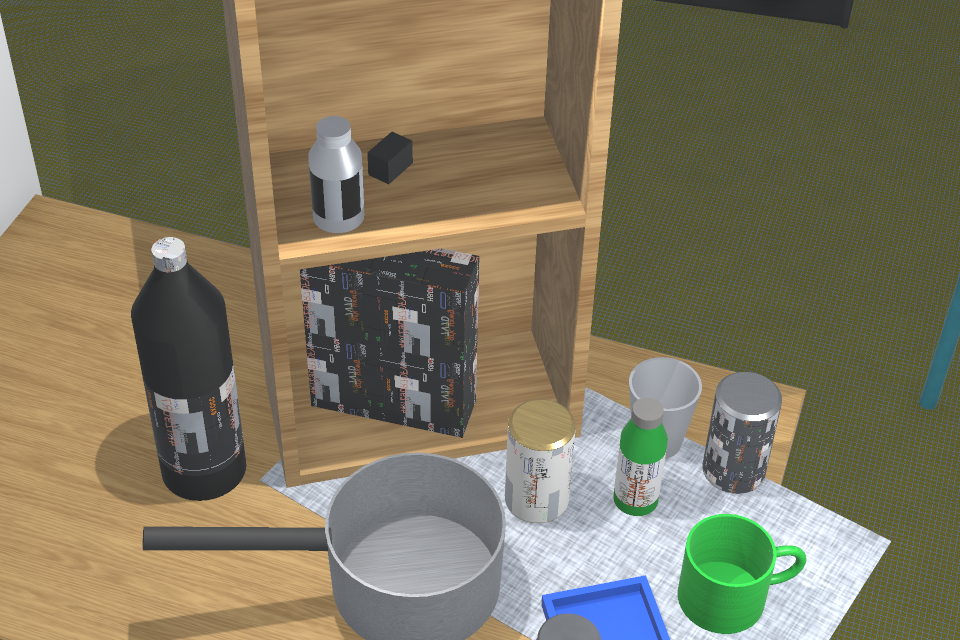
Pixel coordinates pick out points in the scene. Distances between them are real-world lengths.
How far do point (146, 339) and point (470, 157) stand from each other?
0.350 metres

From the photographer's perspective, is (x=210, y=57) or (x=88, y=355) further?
(x=210, y=57)

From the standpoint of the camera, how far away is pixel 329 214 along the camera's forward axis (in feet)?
4.742

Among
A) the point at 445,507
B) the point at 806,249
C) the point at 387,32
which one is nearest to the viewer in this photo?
the point at 387,32

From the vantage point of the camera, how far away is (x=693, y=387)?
1665mm

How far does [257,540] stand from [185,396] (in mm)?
159

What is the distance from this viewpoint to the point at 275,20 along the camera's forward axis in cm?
143.6

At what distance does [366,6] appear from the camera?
4.750 feet

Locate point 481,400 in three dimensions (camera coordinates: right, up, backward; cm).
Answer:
(0.2, -8.7, -172.7)

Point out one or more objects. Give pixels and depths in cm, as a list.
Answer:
- can (741, 432): 159.0 cm

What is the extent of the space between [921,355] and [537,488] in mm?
1277

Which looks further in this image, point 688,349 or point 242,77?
point 688,349

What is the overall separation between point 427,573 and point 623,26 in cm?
196.2

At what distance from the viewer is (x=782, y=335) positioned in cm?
269.1

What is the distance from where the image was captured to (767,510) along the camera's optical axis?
164.8 centimetres

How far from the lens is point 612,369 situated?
1785 mm

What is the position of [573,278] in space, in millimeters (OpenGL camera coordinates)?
(91, 41, -1571)

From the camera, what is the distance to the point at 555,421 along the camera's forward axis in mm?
1566
